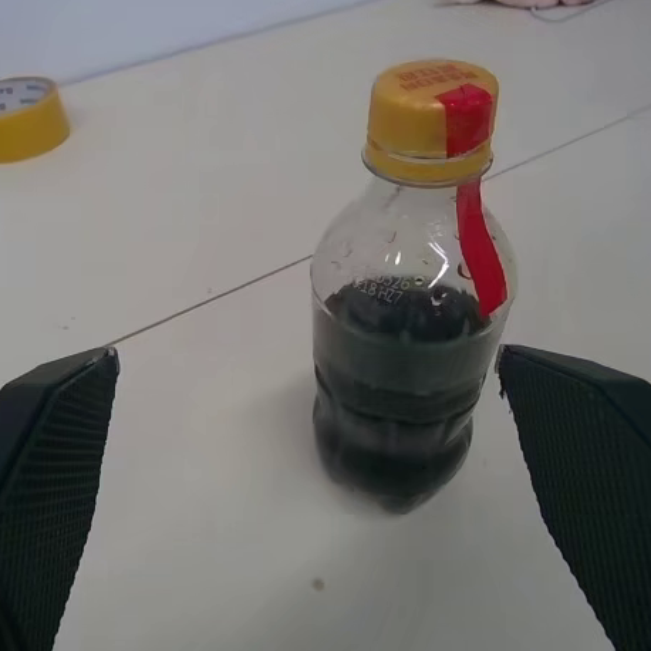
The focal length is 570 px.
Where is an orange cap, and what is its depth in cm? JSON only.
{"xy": [431, 107], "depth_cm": 12.3}
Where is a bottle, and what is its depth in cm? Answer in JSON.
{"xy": [412, 267], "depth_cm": 14.9}
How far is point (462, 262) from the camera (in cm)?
14.8
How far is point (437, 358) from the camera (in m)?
0.16
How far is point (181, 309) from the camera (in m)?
0.31
